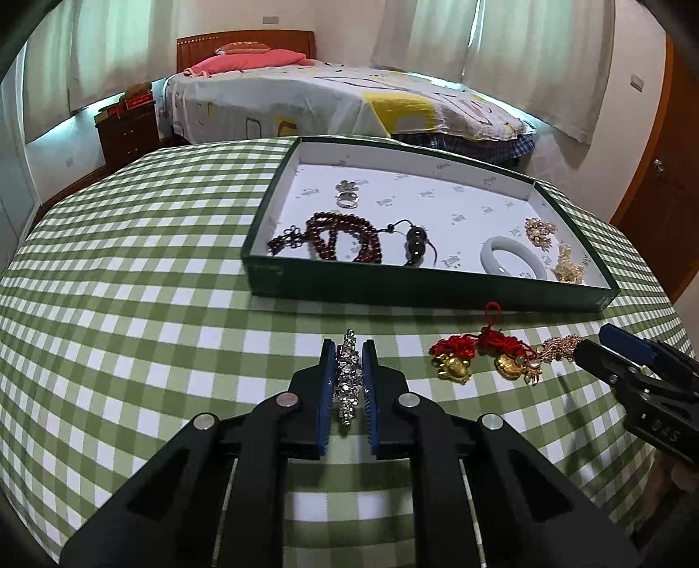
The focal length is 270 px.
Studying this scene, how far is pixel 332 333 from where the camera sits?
0.498 ft

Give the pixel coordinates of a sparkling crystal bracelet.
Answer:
(348, 379)

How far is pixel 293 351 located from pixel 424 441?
0.10m

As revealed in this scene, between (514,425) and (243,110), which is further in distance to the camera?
(243,110)

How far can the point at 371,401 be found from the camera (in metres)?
0.08

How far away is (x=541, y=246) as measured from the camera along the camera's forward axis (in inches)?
9.66

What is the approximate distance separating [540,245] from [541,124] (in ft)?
5.14

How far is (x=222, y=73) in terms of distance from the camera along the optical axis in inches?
46.39

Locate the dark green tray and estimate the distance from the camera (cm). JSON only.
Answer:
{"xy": [415, 291], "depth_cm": 15.7}

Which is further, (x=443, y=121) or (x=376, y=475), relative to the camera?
(x=443, y=121)

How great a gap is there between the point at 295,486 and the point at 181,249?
0.18m

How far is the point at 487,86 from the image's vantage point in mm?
1173

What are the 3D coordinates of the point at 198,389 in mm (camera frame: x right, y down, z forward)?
(-79, 56, 117)

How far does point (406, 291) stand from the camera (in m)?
0.16

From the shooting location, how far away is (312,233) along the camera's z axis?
19.9 centimetres

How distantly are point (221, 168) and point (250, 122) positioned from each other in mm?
511

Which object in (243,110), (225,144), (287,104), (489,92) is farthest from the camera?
(489,92)

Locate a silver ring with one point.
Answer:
[347,201]

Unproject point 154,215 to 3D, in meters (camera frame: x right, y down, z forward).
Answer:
(-0.196, -0.067, 0.212)

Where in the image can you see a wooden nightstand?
(127, 131)

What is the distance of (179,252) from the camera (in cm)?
18.1
